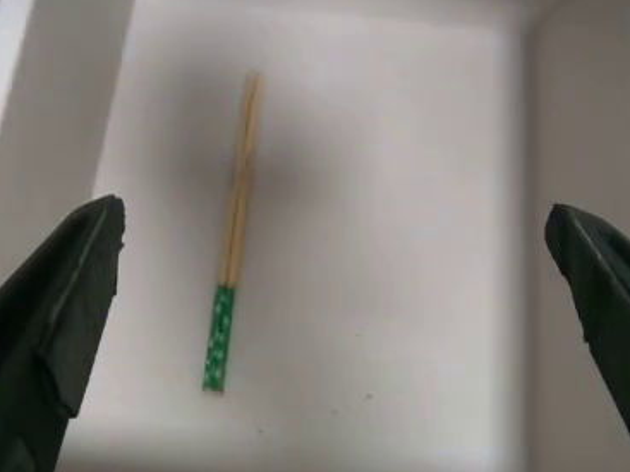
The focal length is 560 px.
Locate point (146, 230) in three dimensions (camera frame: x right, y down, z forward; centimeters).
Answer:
(-11.8, -0.4, 39.1)

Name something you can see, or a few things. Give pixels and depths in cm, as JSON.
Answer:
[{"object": "open drawer", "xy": [421, 285], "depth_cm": 39.7}]

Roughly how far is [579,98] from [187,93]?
0.270 metres

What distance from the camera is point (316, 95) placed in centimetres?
42.9

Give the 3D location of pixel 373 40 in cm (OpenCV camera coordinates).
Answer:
(4.6, -15.5, 44.5)

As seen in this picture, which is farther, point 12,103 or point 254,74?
point 254,74

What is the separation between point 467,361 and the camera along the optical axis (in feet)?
1.265

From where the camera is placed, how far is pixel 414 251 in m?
0.404

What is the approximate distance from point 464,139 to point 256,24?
7.29 inches

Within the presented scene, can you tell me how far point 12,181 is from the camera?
0.283 metres

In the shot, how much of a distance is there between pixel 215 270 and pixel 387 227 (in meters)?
0.126

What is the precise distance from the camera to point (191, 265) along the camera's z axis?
0.388 m

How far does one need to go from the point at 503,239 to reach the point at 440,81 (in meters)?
0.131

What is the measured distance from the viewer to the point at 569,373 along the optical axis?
34.1 cm

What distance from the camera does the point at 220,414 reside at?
1.203 feet

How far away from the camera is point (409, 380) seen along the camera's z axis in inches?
14.95

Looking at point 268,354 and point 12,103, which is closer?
point 12,103
